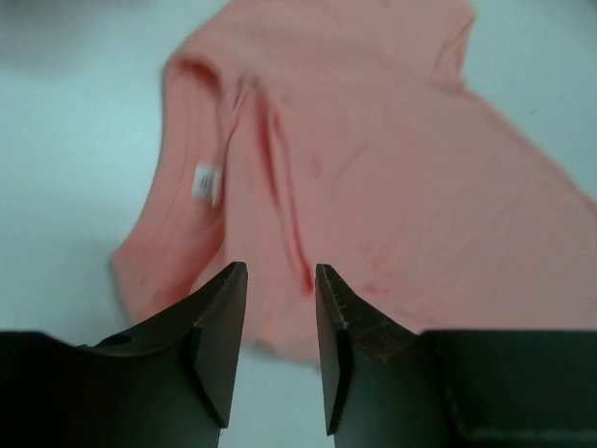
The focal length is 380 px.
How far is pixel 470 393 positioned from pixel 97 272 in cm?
27.2

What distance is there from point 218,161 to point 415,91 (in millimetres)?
229

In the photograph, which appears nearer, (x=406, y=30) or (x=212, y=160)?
(x=212, y=160)

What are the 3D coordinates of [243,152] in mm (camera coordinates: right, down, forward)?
(-44, -57, 306)

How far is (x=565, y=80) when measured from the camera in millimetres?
536

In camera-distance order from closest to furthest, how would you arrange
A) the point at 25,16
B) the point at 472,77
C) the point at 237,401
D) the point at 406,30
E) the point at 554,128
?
the point at 25,16 → the point at 237,401 → the point at 406,30 → the point at 472,77 → the point at 554,128

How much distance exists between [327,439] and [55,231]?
281mm

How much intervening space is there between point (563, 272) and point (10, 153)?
2.047 feet

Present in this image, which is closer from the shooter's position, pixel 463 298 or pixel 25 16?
pixel 25 16

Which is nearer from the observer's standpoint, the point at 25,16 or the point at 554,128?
the point at 25,16

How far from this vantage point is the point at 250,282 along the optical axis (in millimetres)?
307

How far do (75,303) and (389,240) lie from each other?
0.27 meters

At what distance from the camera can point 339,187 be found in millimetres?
351

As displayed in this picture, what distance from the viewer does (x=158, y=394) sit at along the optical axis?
61 millimetres

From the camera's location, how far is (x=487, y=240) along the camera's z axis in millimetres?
448

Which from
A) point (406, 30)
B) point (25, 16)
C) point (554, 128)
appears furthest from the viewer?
point (554, 128)

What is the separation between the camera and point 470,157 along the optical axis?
43.7 centimetres

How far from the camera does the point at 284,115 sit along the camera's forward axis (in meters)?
0.33

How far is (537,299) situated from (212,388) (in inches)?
20.36

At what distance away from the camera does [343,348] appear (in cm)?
7.8

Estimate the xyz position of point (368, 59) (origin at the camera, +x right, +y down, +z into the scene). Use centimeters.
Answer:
(6.8, -16.0, 37.1)

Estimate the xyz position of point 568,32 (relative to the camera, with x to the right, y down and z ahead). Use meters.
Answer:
(0.382, -0.271, 0.542)

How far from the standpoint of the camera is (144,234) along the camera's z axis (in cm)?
27.0
